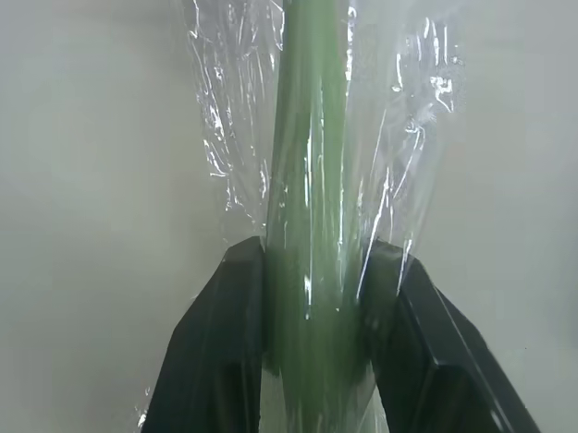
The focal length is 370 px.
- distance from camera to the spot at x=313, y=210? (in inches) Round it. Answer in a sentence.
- The camera is 3 inches from the spot at x=313, y=210.
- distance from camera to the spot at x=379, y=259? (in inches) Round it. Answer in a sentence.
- The camera is 3 inches from the spot at x=379, y=259.
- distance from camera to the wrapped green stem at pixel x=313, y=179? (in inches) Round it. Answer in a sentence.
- The camera is 3 inches from the wrapped green stem at pixel x=313, y=179.
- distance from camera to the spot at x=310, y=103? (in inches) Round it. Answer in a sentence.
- The camera is 3 inches from the spot at x=310, y=103.
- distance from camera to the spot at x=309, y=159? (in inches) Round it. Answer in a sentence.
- The camera is 3 inches from the spot at x=309, y=159.
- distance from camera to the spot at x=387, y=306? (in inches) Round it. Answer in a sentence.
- The camera is 3 inches from the spot at x=387, y=306.
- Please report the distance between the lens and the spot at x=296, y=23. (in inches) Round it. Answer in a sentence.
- The depth is 3 inches.
